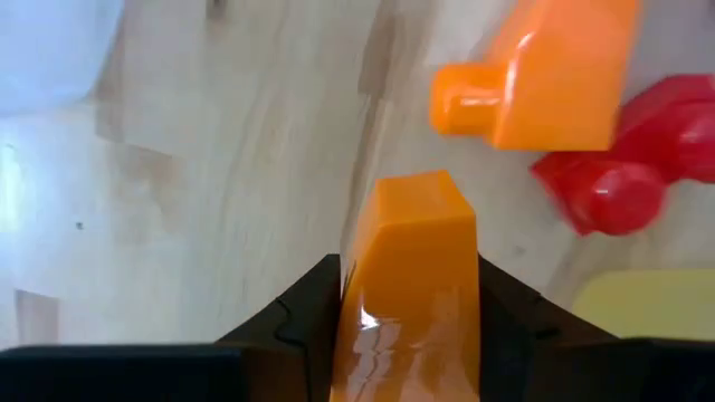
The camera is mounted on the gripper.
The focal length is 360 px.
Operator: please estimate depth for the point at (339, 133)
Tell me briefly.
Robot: The depth of the point at (339, 133) is 15.4cm.
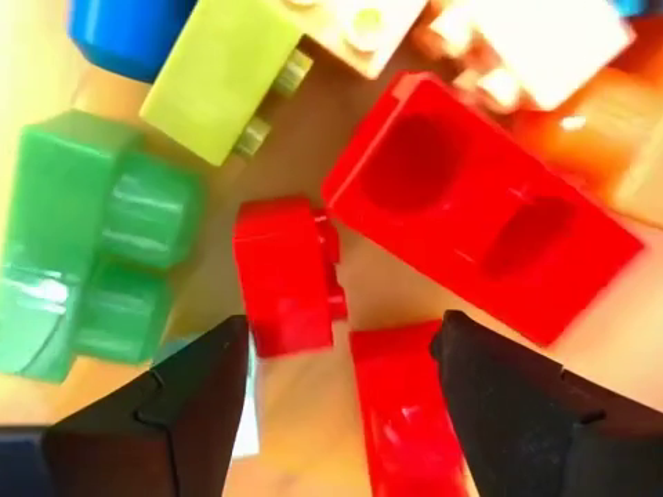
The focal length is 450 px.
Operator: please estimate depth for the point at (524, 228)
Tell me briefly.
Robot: The depth of the point at (524, 228) is 10.2cm.
